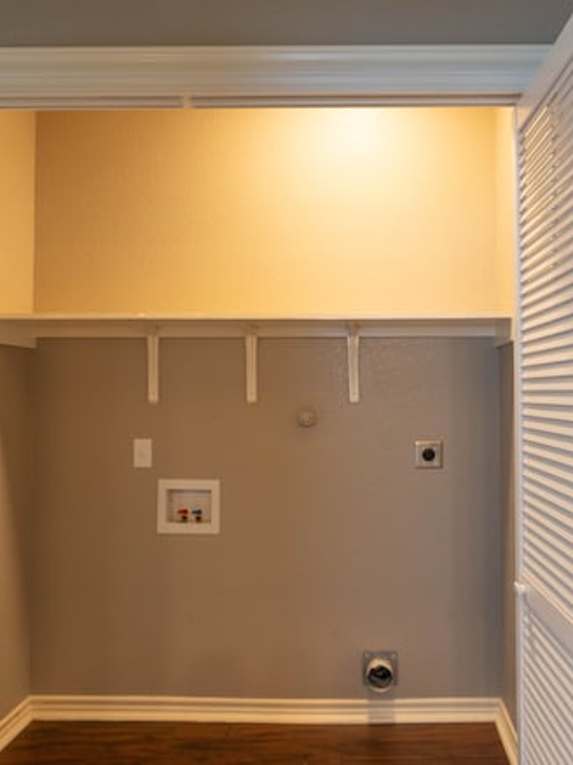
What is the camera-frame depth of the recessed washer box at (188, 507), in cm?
253.3
